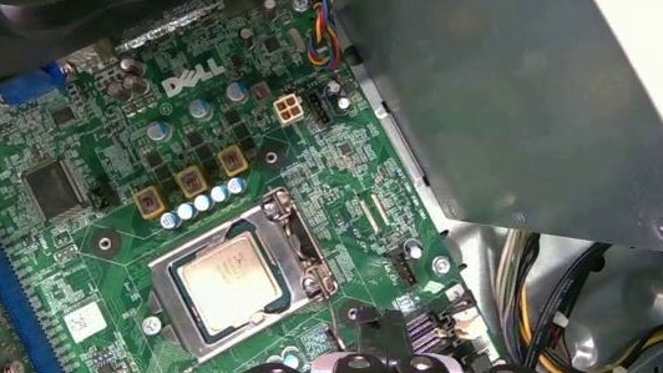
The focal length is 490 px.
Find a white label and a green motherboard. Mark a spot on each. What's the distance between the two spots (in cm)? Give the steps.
White label: pixel (86, 321), depth ≈ 19.4 cm
Green motherboard: pixel (67, 167), depth ≈ 19.9 cm
Gap across the image ≈ 6.1 cm
Depth gap = 19.9 - 19.4 = 0.5 cm
Total distance = sqrt(gap across the image^2 + depth gap^2) = sqrt(6.1^2 + 0.5^2) = 6.1 cm
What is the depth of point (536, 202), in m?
0.140
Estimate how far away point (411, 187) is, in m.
0.220
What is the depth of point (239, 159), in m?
0.204
